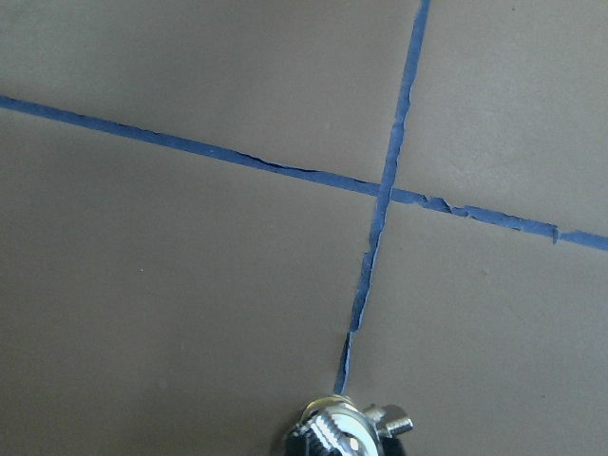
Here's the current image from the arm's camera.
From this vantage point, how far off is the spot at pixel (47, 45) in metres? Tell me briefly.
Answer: Roughly 0.369 m.
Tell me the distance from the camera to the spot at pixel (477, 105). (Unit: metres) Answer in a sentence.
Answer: I'd say 0.347 m.
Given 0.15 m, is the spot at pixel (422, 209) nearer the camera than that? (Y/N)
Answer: N
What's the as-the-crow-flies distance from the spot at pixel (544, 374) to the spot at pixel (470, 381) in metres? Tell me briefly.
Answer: Close to 0.050 m.
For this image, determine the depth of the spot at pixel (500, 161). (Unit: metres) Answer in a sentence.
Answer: That's 0.335 m.
